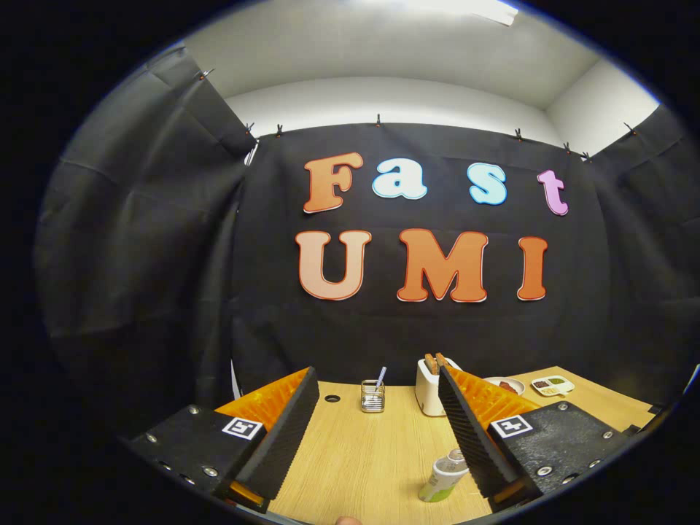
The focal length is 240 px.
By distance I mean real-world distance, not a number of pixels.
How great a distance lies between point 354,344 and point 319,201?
2.196ft

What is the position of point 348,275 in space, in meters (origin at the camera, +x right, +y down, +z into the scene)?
(-0.008, 0.057, 0.890)

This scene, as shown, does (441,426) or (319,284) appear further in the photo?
(319,284)

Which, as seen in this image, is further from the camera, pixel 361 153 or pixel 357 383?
pixel 361 153

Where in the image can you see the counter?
(358, 459)

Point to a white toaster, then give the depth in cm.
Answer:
(429, 386), 53.8 cm

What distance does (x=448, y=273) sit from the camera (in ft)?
2.733

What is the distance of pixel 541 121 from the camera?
0.996 metres

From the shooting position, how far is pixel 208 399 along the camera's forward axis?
657 millimetres

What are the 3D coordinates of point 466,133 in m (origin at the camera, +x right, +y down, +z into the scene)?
(0.567, -0.780, 0.953)

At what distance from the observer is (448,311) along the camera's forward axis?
81.0cm

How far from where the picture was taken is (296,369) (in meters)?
0.858

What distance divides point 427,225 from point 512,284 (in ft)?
1.464

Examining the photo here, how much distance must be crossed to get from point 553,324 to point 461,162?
94.4cm

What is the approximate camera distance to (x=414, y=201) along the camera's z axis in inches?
35.82

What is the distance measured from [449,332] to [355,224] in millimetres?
593

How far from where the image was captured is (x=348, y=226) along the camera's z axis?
92.8 centimetres

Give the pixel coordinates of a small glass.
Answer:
(373, 396)

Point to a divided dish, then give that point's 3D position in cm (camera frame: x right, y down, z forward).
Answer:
(553,385), at (71.5, 51.0, 50.7)

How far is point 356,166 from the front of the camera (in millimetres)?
980

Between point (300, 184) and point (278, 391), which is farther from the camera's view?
point (300, 184)

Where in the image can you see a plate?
(509,385)
